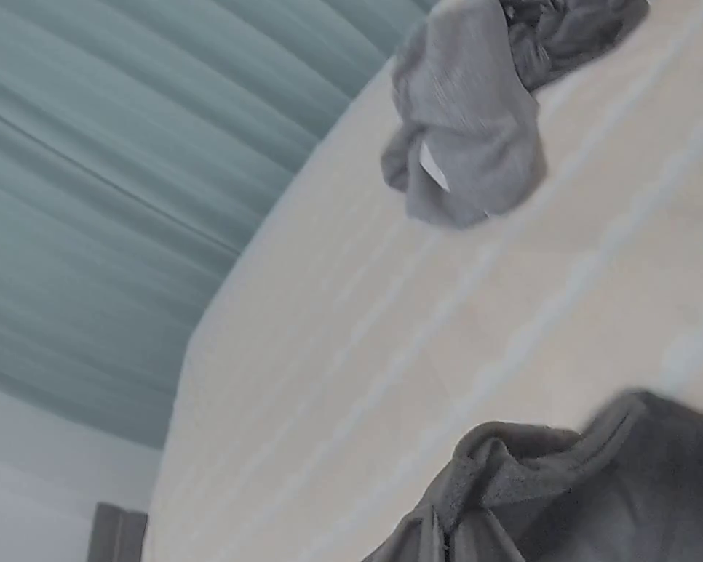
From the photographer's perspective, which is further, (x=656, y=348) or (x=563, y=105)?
(x=563, y=105)

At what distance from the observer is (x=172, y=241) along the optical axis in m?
1.56

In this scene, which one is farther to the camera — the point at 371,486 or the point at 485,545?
the point at 371,486

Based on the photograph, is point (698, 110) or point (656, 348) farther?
point (698, 110)

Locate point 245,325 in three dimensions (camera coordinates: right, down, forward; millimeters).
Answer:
(-220, 89, 784)

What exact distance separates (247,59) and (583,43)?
1.26 m

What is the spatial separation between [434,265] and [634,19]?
28.8 centimetres

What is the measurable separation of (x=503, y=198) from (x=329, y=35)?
127.5 cm

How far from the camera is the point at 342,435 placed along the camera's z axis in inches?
12.12

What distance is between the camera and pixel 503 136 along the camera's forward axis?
24.5 cm

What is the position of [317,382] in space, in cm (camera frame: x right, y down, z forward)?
(-3.7, 10.4, 39.0)

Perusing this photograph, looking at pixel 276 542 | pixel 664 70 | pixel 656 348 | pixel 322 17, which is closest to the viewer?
pixel 656 348

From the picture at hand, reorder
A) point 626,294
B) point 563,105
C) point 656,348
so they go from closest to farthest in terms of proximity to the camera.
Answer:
point 656,348 → point 626,294 → point 563,105

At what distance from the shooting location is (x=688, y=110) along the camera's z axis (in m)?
0.17

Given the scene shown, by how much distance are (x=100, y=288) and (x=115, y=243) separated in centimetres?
25.2

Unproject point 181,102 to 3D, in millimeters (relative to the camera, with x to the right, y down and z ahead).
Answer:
(-630, -640, 1290)

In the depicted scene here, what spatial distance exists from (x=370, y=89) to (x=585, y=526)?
43.47 inches

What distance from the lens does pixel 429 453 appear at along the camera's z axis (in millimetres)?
219

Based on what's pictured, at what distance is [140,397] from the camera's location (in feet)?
6.60

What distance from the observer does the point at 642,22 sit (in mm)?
231

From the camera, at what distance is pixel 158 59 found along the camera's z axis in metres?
1.20

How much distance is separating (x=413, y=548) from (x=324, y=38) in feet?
4.87

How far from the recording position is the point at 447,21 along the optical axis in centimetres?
28.2
